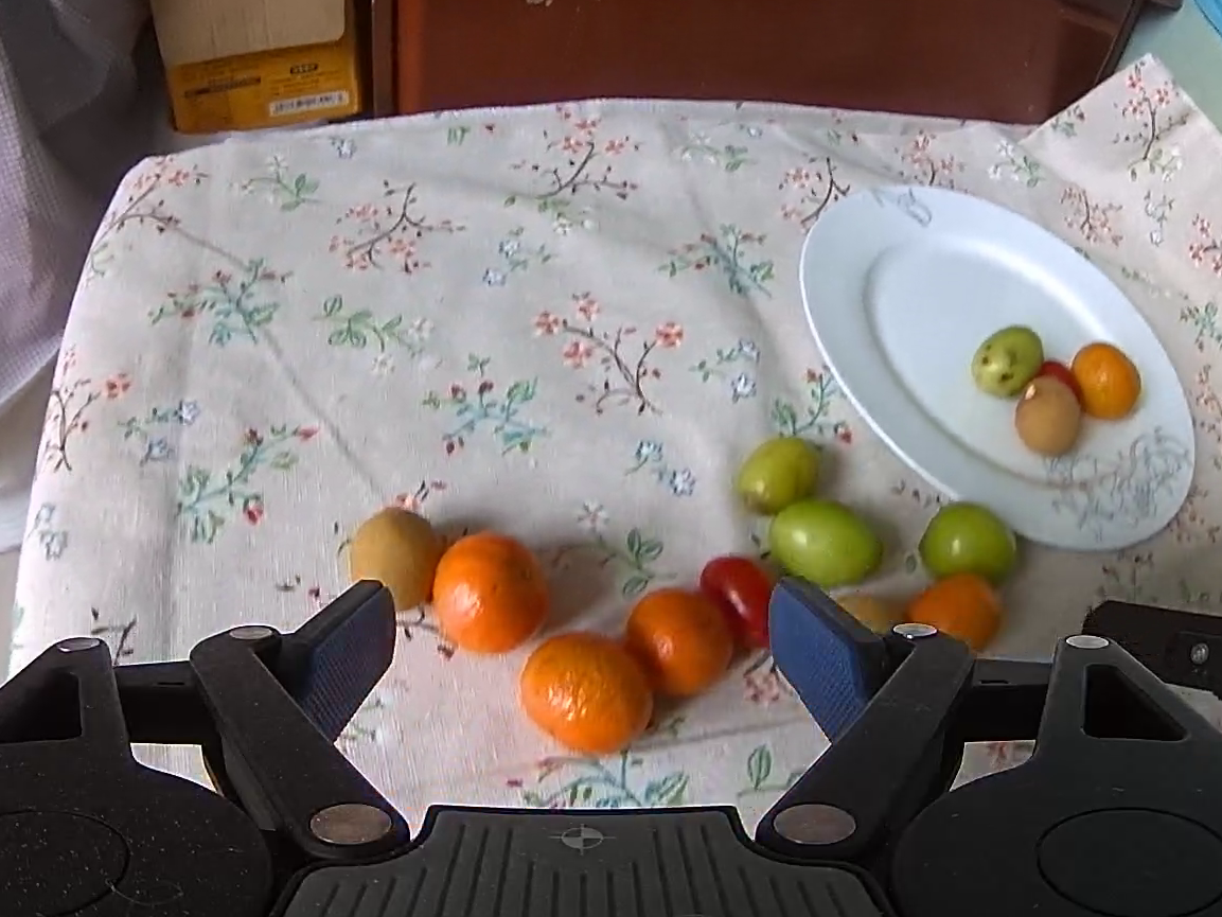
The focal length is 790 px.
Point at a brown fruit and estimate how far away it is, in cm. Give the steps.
Location: (393, 556)
Edges: (351, 534), (434, 576)
Apparent size = sqrt((434 - 351)**2 + (576 - 534)**2) = 93 px
Physical size ~ 2.5 cm
Distance from the camera = focal length * physical size / apparent size = 790 * 2.5 / 93 = 21.2 cm
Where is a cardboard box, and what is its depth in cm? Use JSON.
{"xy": [255, 10], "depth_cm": 40.3}
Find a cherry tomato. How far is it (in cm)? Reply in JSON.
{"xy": [738, 593], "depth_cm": 21.5}
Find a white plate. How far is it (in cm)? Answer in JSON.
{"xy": [849, 263], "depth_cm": 32.2}
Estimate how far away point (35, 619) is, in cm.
18.8
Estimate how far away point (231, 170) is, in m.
0.320
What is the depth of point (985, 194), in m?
0.400
